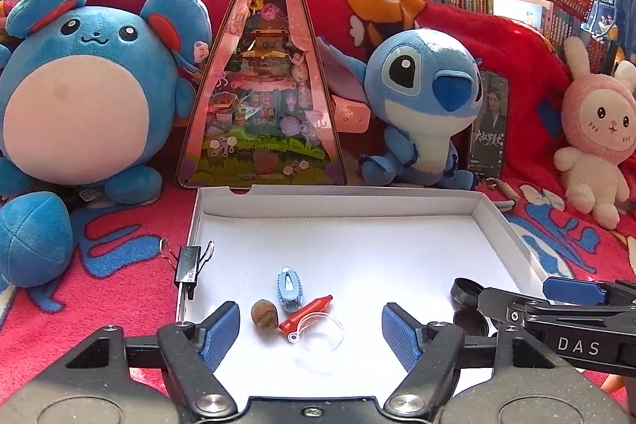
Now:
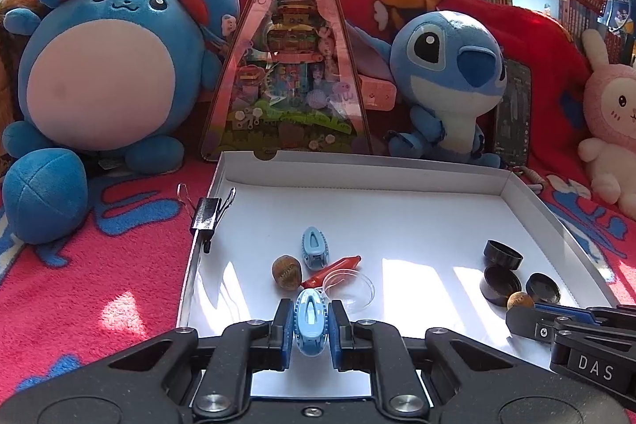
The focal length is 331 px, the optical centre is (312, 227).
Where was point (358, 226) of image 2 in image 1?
[330, 260]
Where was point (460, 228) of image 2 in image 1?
[429, 255]
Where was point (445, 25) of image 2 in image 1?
[422, 48]
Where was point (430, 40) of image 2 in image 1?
[406, 64]
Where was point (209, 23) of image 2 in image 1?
[181, 50]
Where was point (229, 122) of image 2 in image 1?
[204, 150]
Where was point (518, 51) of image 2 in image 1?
[497, 62]
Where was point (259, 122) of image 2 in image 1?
[234, 149]
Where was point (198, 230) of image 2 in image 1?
[181, 282]
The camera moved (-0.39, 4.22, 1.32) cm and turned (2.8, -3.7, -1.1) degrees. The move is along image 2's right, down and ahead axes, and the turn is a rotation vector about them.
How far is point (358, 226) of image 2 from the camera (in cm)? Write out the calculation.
Same point in image 1: (330, 260)
Lens distortion: small
With the camera's turn undone = (330, 260) rotated by (-2.8, 3.7, 1.1) degrees = (351, 277)
Disparity in y = 277 − 226 = 51 px
Pixels from centre = 277 − 227 = 50 px
Depth = (focal length × move down − pixels from centre × move ahead) ÷ disparity = (331 × 4.22 − 50 × 1.32) ÷ 51 = (1396.82 − 66) ÷ 51 = 1330.82 ÷ 51 = 26.1 cm
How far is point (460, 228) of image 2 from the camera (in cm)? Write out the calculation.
Same point in image 1: (429, 255)
Lens distortion: too large to triangulate
Depth ≈ 27.5 cm
